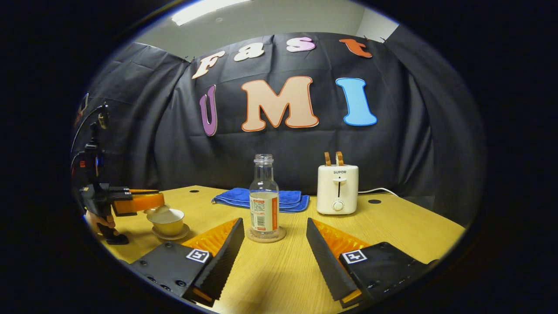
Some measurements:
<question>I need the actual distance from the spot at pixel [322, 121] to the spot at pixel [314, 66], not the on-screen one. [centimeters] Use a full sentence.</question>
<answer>The straight-line distance between the spot at pixel [322, 121] and the spot at pixel [314, 66] is 36.2 centimeters.</answer>
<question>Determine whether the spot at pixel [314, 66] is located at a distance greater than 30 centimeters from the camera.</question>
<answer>yep</answer>
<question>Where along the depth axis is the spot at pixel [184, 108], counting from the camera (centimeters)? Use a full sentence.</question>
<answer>From the lens, the spot at pixel [184, 108] is about 81.1 centimeters away.</answer>
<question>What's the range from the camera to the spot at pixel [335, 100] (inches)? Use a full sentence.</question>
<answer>From where the picture was taken, the spot at pixel [335, 100] is about 21.5 inches away.</answer>
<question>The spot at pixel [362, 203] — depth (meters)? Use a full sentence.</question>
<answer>The estimated depth of the spot at pixel [362, 203] from the camera is 0.426 meters.</answer>
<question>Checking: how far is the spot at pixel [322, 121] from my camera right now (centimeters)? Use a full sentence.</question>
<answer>The distance from the camera to the spot at pixel [322, 121] is 57.3 centimeters.</answer>
